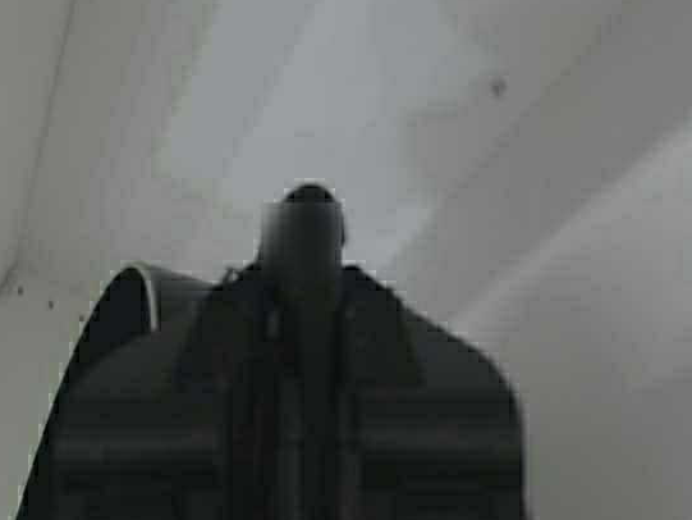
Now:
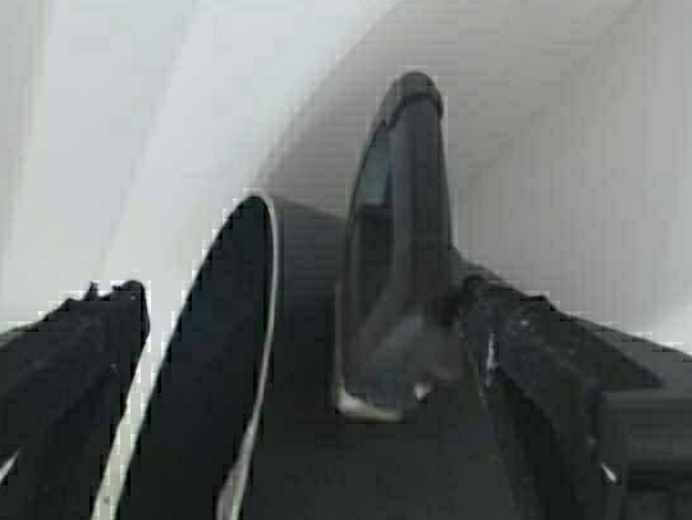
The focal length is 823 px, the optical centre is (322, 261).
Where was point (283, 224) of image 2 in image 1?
moved
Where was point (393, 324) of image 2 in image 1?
moved
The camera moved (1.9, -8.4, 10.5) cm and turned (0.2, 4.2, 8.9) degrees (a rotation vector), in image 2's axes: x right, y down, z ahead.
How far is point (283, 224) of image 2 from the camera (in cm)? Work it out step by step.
Match in image 1: it moved, so can't triangulate
Depth ≈ 25.9 cm
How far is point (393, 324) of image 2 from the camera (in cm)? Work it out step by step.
Match in image 1: it moved, so can't triangulate
Depth ≈ 16.6 cm
